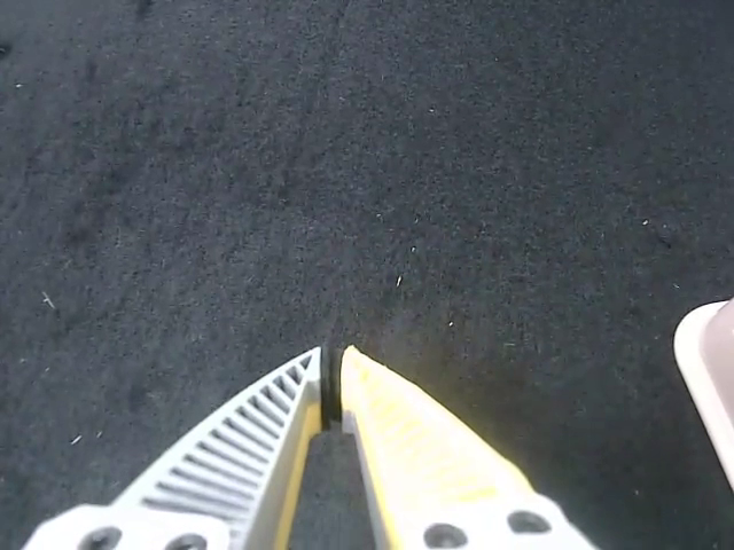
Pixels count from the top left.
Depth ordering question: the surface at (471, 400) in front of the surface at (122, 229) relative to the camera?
Yes.
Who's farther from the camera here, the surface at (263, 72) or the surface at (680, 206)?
The surface at (263, 72).
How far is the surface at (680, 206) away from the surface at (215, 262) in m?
0.175m.
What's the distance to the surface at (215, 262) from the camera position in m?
0.193m.
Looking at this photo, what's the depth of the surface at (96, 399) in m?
0.175m.
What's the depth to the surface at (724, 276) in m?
0.183m.
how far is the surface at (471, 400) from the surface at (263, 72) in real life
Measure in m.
0.163m.
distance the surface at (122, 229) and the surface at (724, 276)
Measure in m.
0.220m.
